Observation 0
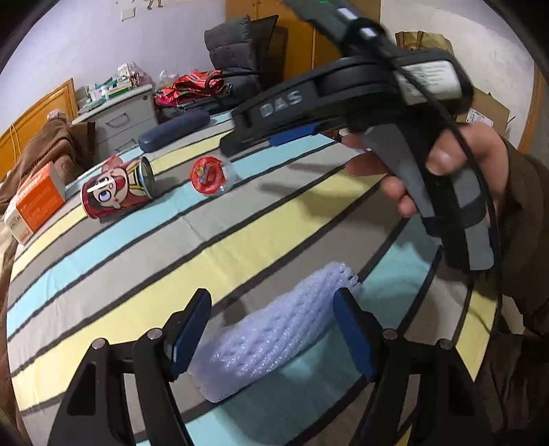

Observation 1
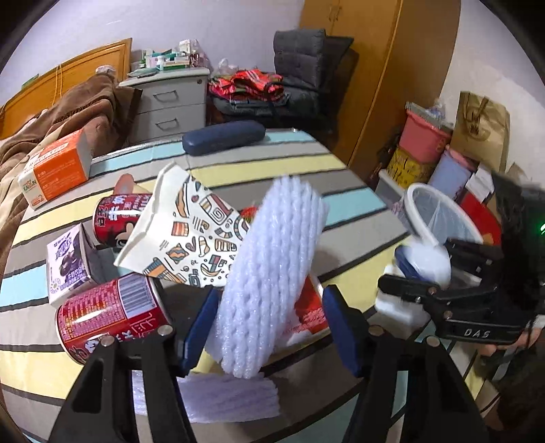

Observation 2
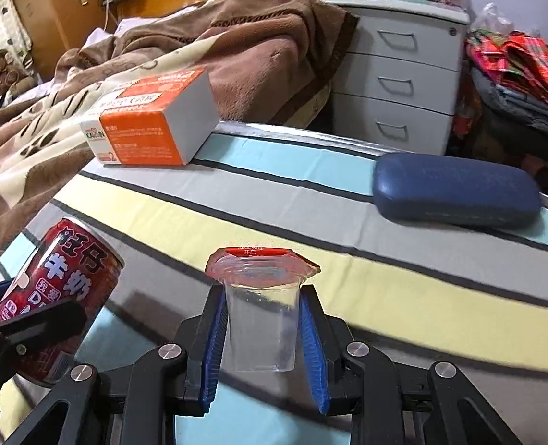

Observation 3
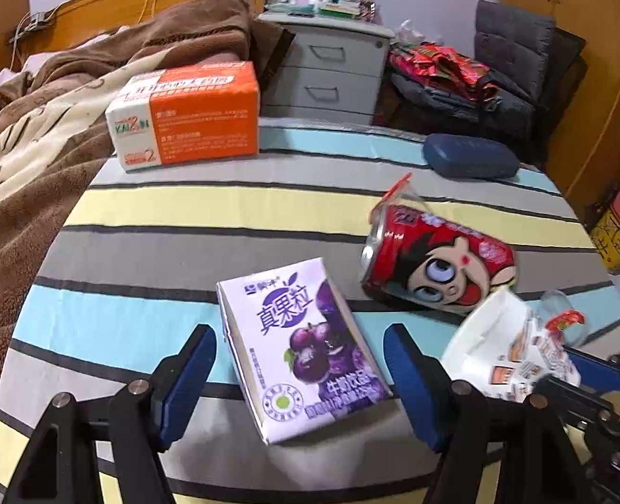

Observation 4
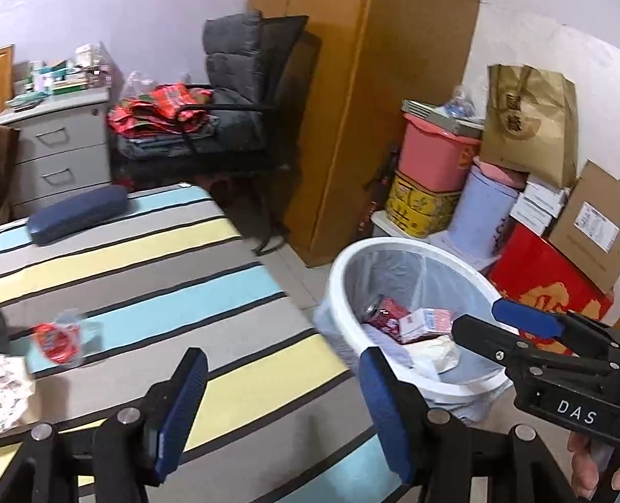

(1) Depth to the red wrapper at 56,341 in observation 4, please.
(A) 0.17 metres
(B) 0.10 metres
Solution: A
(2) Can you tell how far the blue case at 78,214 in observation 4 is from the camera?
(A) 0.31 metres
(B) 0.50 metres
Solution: A
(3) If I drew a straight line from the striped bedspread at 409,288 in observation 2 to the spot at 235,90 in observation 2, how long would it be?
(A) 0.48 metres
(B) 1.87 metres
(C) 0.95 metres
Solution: A
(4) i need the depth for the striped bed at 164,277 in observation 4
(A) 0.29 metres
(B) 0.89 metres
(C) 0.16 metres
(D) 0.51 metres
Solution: A
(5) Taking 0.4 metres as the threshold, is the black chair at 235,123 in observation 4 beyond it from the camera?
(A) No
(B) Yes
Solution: B
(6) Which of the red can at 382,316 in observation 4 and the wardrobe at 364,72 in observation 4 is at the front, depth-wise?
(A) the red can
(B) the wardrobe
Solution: A
